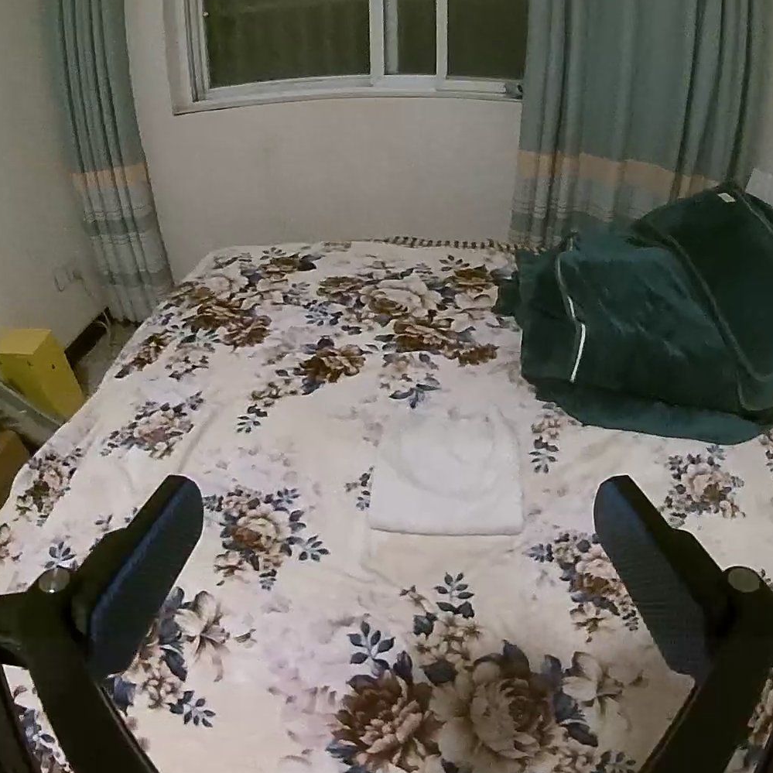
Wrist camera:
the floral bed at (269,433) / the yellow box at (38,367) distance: 119.7 centimetres.
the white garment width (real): 25.5 centimetres.
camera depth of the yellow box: 138.1 centimetres.
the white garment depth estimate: 79.6 centimetres.
